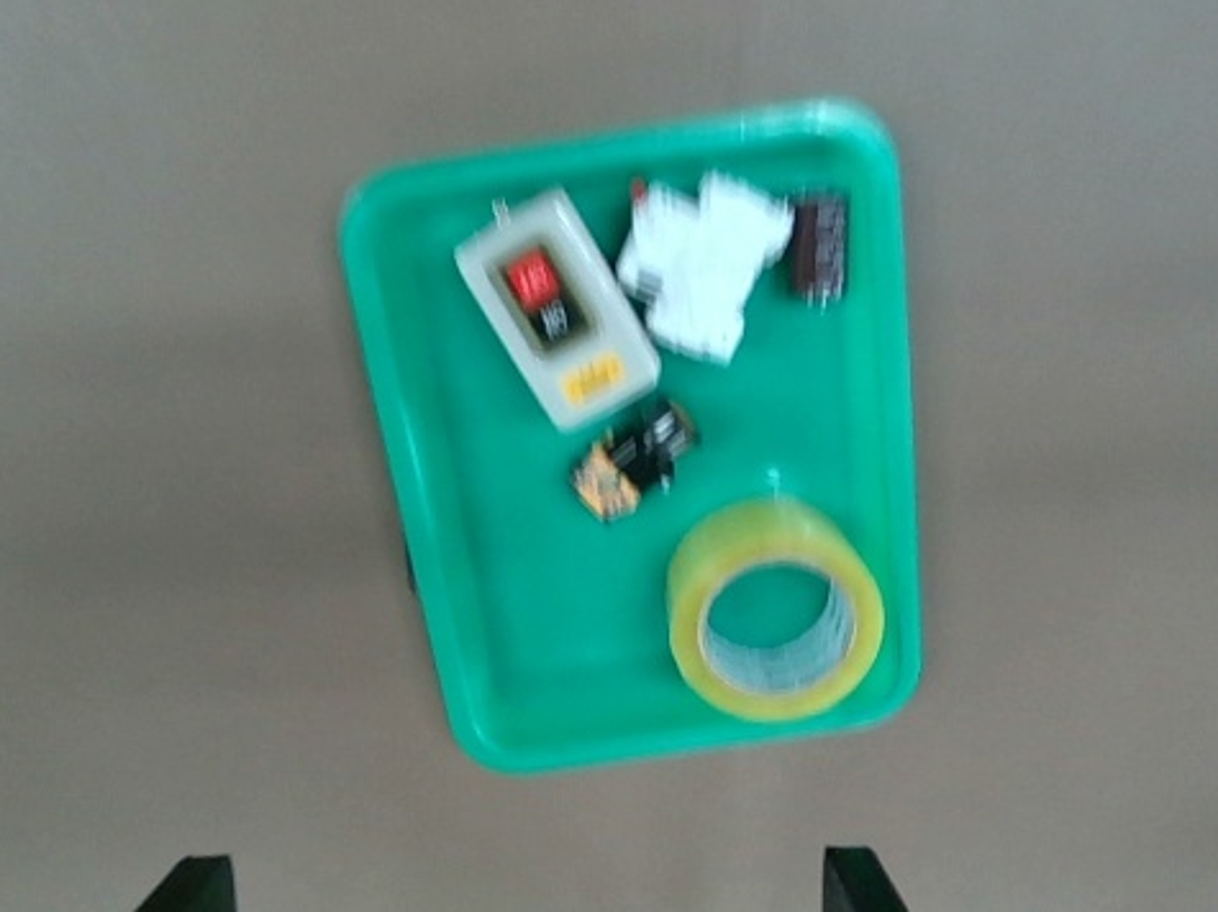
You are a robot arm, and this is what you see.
Before grasping, the arm should get the tape into the image centre. Should the camera yaw right or left?
Answer:
right
If a report wrongly lists one of the tape or the green tray @ (x=542, y=598) as the smaller, which one does it list?
Answer:
the green tray
When carrying the green tray @ (x=542, y=598) past obstacles, does the arm need less clearance than with the tape?
Answer:
no
Which half of a mirrored copy of this photo contains the tape, left or right?
Answer:
left
